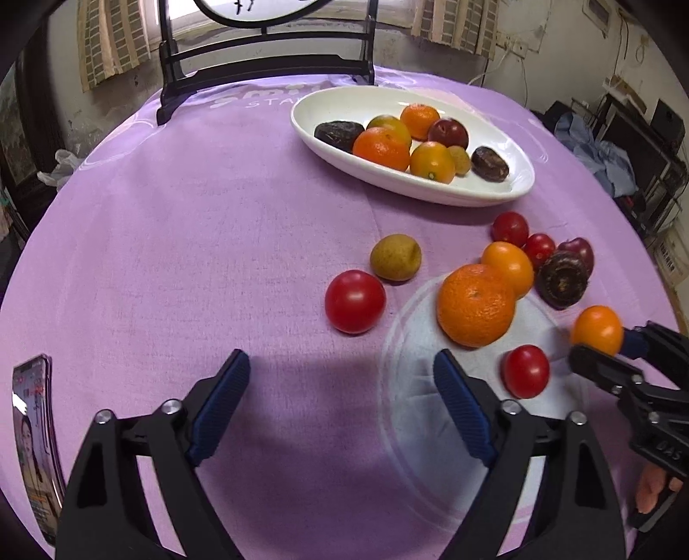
If the camera image were flipped horizontally, on which side of the red cherry tomato at pixel (355, 296) would the small red tomato at pixel (525, 366) appear, left or right? left
If motion from the small red tomato at pixel (525, 366)'s position to the red cherry tomato at pixel (355, 296)'s position continued one more equal step, would it end up to the left or right of the red cherry tomato at pixel (355, 296)? left
